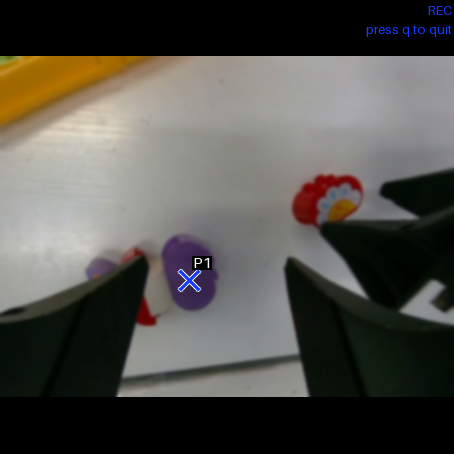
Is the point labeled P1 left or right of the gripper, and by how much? Roughly 2.5cm left for the point labeled P1.
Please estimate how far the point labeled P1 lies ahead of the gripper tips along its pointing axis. 3.4cm from the fingertips.
